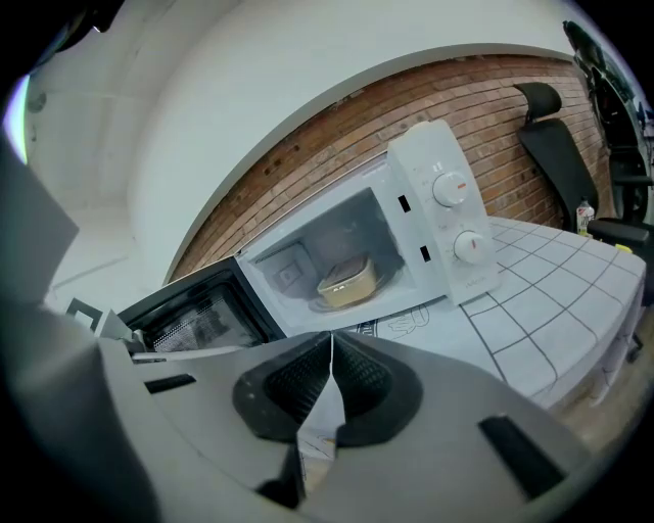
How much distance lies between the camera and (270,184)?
2.364ft

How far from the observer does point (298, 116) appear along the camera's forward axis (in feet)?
1.626

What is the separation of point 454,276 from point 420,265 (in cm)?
5.2

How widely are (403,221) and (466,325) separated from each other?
0.573 ft

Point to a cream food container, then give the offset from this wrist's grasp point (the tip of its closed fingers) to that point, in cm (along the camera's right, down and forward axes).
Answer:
(345, 280), offset (3.7, -1.4, 16.7)

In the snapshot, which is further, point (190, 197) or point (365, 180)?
point (190, 197)

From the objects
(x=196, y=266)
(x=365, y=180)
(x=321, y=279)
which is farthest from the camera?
(x=196, y=266)

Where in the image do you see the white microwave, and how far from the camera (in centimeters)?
(440, 220), 16.0 centimeters

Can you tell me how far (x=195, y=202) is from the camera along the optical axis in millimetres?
707

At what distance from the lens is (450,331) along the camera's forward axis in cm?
17.3

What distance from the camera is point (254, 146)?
0.537 meters

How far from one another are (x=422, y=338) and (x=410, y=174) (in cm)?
22.4

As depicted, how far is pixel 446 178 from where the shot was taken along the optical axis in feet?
0.453

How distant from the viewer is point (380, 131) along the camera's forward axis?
1.687ft

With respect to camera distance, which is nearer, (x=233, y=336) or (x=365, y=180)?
(x=365, y=180)

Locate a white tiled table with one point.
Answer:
(552,307)

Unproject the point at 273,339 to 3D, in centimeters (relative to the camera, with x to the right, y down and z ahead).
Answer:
(-12.0, 17.5, 30.0)

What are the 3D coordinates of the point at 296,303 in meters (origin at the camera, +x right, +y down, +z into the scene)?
(-0.087, 0.122, 0.403)

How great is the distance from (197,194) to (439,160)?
41.81 inches

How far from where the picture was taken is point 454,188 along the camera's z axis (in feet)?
0.438
